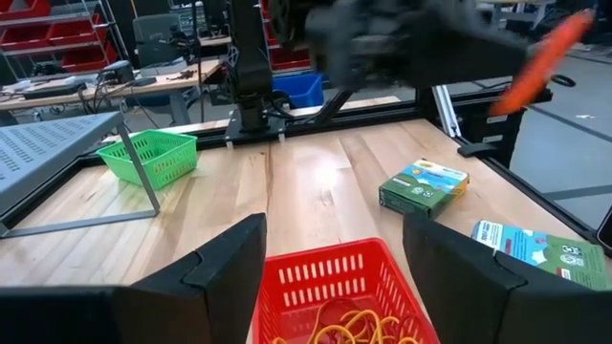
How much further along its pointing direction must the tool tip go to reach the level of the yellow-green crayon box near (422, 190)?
25.5 centimetres

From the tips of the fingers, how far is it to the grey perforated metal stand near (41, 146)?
32.6 centimetres

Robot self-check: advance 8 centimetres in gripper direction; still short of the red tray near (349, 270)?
yes

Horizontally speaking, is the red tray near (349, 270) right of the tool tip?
yes

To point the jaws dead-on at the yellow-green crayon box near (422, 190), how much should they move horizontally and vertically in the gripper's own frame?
right 12.9 centimetres, then down 9.3 centimetres

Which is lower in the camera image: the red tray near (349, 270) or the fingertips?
the red tray near (349, 270)

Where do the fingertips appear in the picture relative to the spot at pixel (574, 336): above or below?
above

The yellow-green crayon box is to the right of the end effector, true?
yes

